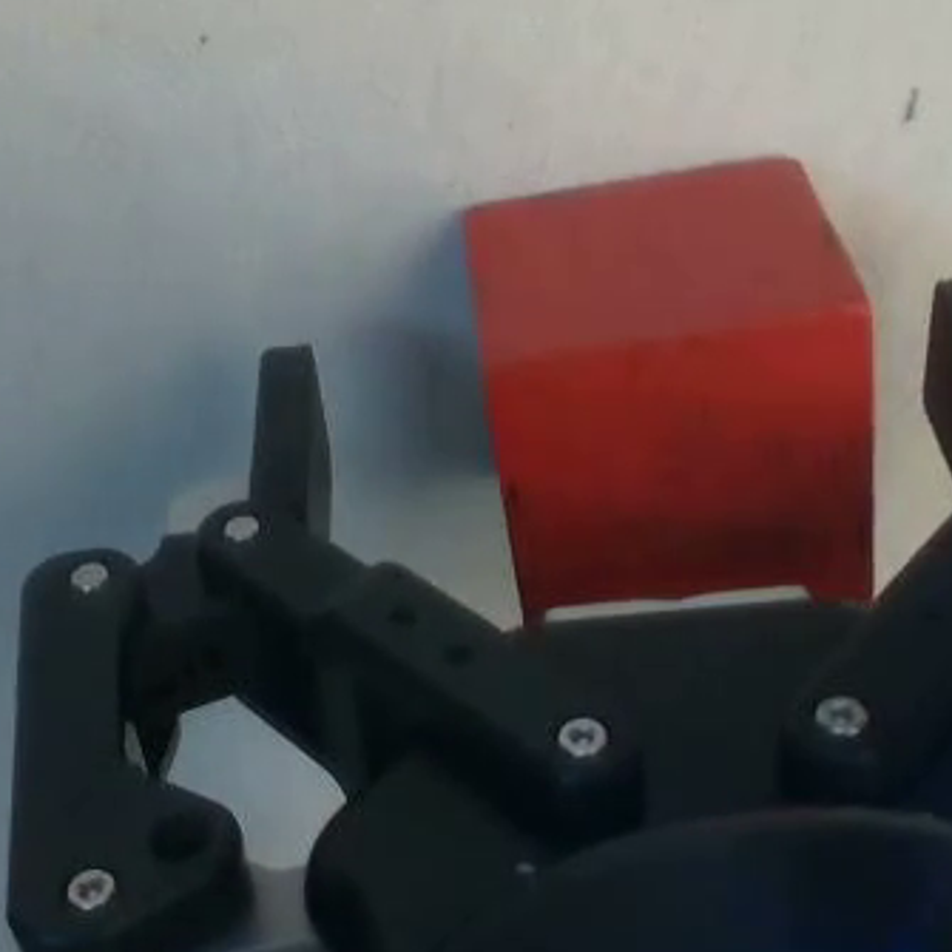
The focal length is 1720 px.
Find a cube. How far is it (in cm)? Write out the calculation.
Location: (672, 387)
Edges: (483, 416), (873, 372)
Apparent span = sqrt((873 - 483)^2 + (416 - 372)^2) = 392 px
Physical span ≈ 4.9 cm
Depth = focal length * physical span / apparent span = 1720 * 4.9 / 392 = 21.5 cm
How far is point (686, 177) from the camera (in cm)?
25.6
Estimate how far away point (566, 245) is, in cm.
24.2
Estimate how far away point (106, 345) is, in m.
0.278
